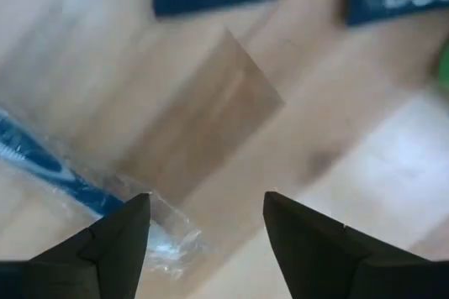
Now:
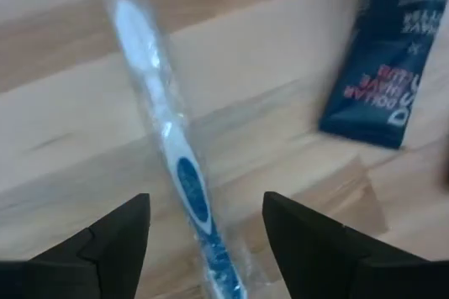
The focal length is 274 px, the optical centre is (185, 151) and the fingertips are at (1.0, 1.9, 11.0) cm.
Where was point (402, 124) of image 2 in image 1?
out of view
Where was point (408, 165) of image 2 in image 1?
[292, 15]
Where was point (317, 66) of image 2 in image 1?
out of view
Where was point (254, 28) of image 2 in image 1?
out of view
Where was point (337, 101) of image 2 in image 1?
out of view
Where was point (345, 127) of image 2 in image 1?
[188, 1]
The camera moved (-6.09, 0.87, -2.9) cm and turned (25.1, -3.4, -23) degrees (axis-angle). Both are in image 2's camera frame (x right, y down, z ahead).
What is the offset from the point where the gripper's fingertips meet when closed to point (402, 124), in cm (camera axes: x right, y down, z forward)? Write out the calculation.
Match in image 1: out of view, so can't triangulate
Depth ≈ 13.4 cm
Right of the camera ≈ 10.8 cm
Down from the camera ≈ -1.3 cm
From the fingertips = (right, down, depth) − fingertips = (10.8, -1.3, 13.4) − (1.0, 1.9, 11.0) = (9.8, -3.2, 2.4) cm
Is that point where the fingertips would close? no
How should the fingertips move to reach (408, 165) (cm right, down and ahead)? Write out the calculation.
Match in image 1: (292, 15)
Lens distortion: small
Corrected for the turn = (292, 15) rotated by (-25.1, 3.4, 23) degrees = (322, 192)
Shift in x = 322 − 408 = -86 px
Pixels from centre = 322 − 185 = 137 px
Depth = (focal length × move right − pixels from centre × move ahead) ÷ shift = (274 × (-6.09) − 137 × (-2.9)) ÷ (-86) = (-1668.66 − (-397.3)) ÷ (-86) = -1271.36 ÷ (-86) = 14.8 cm
Right of the camera ≈ 12.2 cm
Down from the camera ≈ 0.8 cm
From the fingertips = (right, down, depth) − fingertips = (12.2, 0.8, 14.8) − (1.0, 1.9, 11.0) = (11.2, -1.1, 3.8) cm
Is that point where the fingertips would close? no
